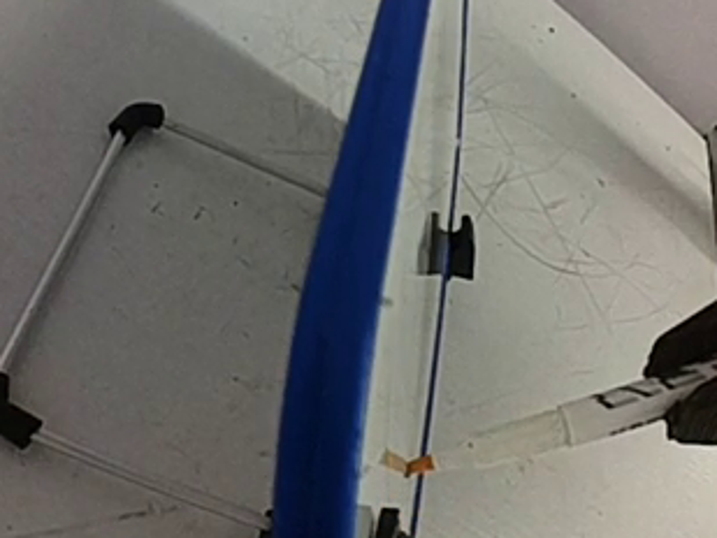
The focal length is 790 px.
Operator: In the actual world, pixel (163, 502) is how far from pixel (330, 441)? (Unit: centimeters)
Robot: 21 cm.
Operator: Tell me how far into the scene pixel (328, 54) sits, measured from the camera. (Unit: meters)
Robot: 0.43 m.
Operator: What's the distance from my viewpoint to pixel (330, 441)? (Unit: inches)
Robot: 2 in.
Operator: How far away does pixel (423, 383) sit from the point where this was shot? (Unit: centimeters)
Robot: 33 cm.
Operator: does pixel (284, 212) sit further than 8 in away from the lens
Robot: Yes.
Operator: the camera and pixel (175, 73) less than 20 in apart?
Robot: Yes.
